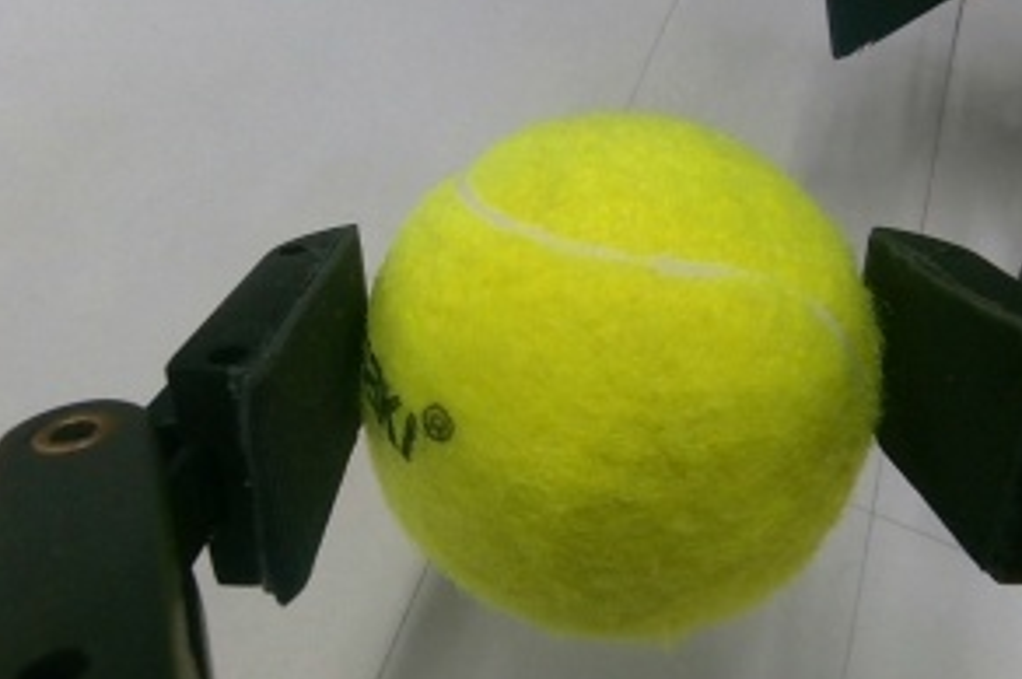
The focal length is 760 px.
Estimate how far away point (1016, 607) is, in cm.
17.9
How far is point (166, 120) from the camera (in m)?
0.195
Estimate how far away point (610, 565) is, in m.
0.069
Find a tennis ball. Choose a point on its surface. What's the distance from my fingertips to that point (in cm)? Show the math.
Where the fingertips would meet: pixel (596, 313), depth: about 10.8 cm
Tennis ball: pixel (621, 362), depth: about 6.5 cm
Ahead = object depth - fingertip depth = 6.5 - 10.8 = -4.3 cm
Right of the fingertips: about 0.0 cm
Down from the fingertips: about 0.6 cm
Total distance = sqrt(ahead^2 + right^2 + down^2) = sqrt((-4.3)^2 + 0.0^2 + 0.6^2) = 4.3 cm
